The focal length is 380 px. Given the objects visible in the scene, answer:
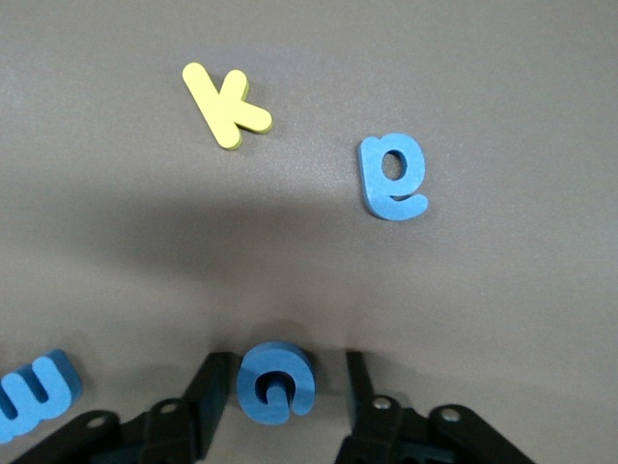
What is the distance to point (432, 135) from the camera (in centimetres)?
14.8

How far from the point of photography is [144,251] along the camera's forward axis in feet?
0.488

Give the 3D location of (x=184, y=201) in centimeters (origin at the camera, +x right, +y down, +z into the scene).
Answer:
(-5.0, -1.3, 14.8)

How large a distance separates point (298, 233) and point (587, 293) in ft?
0.406

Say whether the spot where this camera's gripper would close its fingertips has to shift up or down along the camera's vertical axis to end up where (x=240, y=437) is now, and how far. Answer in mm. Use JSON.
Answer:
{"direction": "down", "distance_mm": 27}

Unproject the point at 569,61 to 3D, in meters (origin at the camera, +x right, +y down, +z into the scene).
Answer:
(0.102, -0.068, 0.146)

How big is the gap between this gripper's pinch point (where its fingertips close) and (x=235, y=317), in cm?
3.4

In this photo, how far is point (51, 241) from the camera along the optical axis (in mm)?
147

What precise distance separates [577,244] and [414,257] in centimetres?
6.9

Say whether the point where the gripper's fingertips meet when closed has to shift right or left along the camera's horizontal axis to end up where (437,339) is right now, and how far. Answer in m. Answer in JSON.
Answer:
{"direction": "right", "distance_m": 0.064}

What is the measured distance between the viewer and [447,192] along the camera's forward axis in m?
0.150

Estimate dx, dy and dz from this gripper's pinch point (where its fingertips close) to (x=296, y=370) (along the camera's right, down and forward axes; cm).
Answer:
(0.5, -0.6, -1.7)

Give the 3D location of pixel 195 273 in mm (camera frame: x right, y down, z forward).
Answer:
(-46, 16, 150)

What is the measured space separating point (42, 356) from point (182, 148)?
0.099 meters

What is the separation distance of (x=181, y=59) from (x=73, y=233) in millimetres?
80

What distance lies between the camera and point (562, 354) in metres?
0.157

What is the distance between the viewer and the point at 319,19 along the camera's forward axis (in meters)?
0.143

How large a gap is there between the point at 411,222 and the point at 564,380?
0.096 m

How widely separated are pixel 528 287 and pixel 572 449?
7.6 cm

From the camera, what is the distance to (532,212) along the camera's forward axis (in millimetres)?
152

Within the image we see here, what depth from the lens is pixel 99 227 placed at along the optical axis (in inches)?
5.81

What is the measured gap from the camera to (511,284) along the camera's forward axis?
0.154 metres
